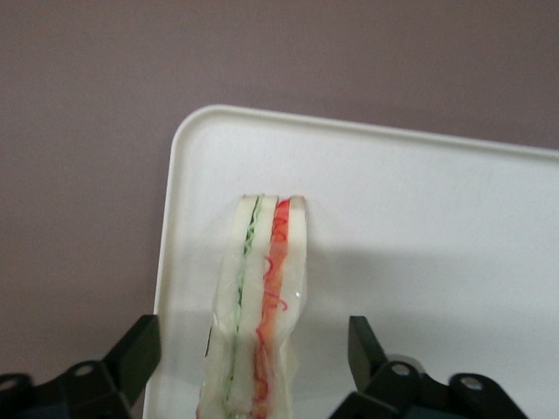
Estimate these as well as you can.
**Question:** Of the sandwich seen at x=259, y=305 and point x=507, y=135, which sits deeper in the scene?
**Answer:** Point x=507, y=135

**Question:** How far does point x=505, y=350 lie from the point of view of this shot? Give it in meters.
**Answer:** 0.26 m

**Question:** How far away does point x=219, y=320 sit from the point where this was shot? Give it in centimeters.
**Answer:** 19 cm

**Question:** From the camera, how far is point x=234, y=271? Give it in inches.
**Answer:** 8 in

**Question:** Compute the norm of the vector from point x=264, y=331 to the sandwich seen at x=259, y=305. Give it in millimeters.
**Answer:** 14 mm

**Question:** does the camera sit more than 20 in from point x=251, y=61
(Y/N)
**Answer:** N

